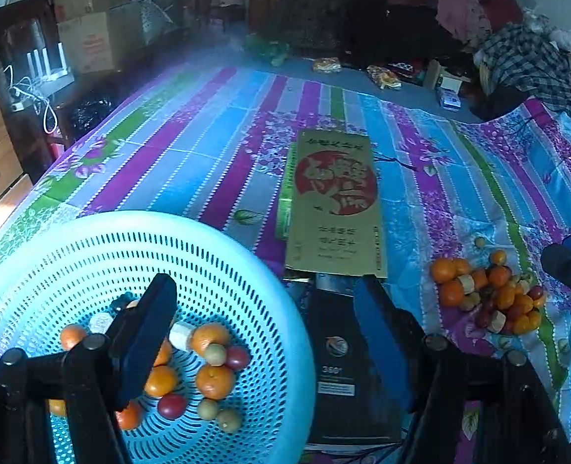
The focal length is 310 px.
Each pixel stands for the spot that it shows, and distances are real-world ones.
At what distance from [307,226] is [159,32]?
187.8cm

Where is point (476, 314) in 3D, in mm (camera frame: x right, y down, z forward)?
(313, 139, 414)

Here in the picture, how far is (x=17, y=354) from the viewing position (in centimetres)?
6.0

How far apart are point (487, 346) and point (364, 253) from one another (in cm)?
27.8

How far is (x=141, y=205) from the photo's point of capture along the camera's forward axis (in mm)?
473

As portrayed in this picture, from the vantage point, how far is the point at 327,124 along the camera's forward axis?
76.6 cm

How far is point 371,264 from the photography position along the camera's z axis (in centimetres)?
34.0

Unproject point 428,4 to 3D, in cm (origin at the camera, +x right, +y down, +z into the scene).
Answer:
(78.9, -116.0, 114.1)

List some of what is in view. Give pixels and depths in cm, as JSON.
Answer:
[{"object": "gold box", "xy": [335, 208], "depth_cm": 37.7}, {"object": "striped floral cloth", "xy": [186, 149], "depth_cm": 59.8}, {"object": "light-blue perforated basket", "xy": [246, 268], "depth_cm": 29.4}]

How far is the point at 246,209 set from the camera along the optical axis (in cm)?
50.8

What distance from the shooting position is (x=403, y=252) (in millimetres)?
485

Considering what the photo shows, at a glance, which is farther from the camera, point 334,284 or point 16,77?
point 16,77

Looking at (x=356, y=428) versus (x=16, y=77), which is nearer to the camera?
(x=356, y=428)

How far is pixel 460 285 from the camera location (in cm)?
42.3

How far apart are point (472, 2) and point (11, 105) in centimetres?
222.6

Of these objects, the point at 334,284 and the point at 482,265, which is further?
the point at 482,265

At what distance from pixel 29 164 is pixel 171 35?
1356mm

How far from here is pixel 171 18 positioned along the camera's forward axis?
61.17 inches
